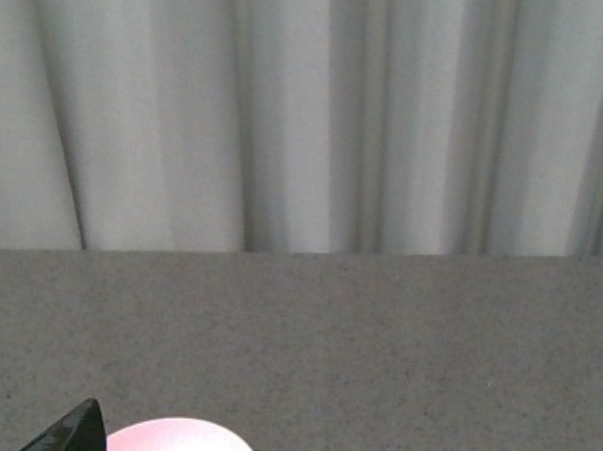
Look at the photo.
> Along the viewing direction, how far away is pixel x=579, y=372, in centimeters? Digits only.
54.9
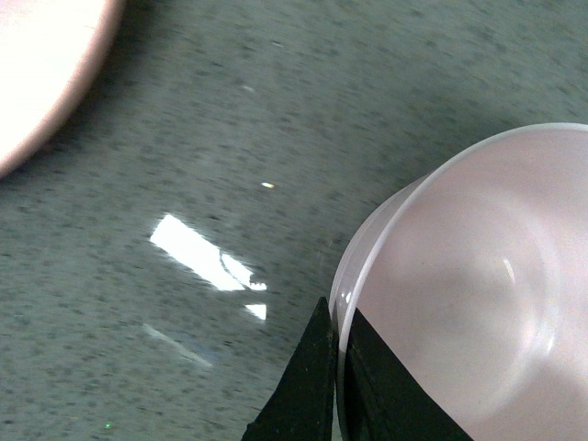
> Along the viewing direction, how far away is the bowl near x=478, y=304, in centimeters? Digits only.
14.4
